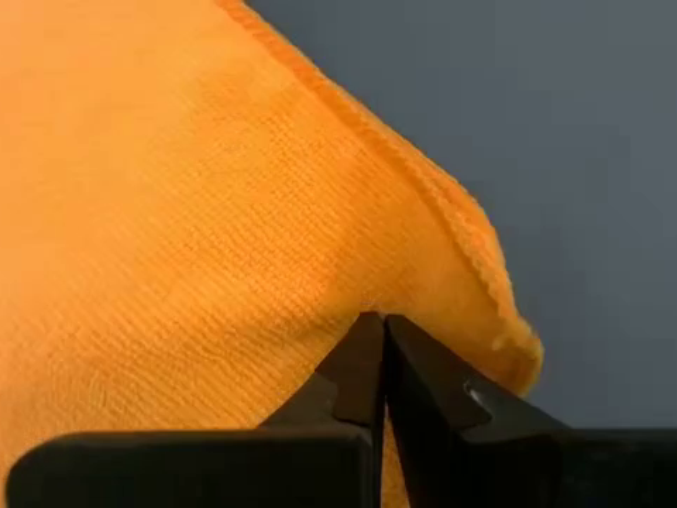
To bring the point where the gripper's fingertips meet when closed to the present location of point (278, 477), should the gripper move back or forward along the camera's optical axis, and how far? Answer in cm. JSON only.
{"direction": "back", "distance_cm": 7.3}

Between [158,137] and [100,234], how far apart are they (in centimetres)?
3.0

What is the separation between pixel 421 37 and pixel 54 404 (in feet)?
0.455

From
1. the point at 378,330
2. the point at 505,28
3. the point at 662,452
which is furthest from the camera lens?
the point at 505,28

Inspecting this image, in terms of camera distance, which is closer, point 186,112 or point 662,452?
point 662,452

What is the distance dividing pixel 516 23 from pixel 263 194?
0.091 metres

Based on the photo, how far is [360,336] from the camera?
0.302 feet

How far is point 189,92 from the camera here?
0.414ft

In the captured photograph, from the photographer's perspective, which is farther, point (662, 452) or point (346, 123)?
point (346, 123)

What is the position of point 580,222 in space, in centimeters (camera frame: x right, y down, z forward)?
(6.8, -0.9, 12.7)

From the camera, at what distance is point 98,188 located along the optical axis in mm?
123

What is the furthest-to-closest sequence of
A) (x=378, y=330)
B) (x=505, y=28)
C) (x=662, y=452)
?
1. (x=505, y=28)
2. (x=378, y=330)
3. (x=662, y=452)

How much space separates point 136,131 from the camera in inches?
4.93

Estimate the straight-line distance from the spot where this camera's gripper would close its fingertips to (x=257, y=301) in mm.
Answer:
32

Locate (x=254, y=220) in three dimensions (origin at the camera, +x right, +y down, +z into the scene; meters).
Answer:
(-0.022, -0.008, 0.118)

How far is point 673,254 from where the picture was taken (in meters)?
0.127

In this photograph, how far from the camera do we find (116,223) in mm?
120

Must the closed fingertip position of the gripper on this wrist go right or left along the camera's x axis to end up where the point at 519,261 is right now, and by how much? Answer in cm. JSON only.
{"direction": "right", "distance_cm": 3.8}

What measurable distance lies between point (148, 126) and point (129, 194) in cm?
2.0

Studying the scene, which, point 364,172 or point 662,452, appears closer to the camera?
point 662,452

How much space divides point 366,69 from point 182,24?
5.3 cm

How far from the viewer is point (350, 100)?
0.115 m

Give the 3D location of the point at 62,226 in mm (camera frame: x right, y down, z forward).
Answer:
(-73, -7, 121)

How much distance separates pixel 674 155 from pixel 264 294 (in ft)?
0.412

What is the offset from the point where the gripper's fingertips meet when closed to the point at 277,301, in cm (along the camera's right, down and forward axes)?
(-2.6, -0.9, 0.3)

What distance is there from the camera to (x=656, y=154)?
0.132 metres

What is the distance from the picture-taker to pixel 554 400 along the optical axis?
117mm
